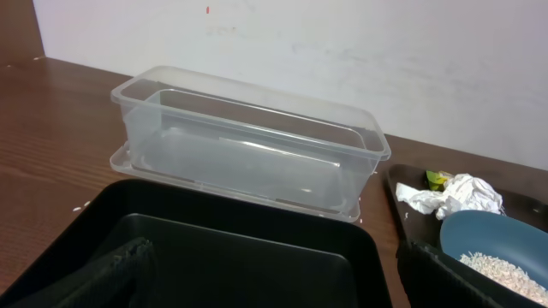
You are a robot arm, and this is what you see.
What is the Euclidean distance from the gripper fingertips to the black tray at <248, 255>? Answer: 7.8 inches
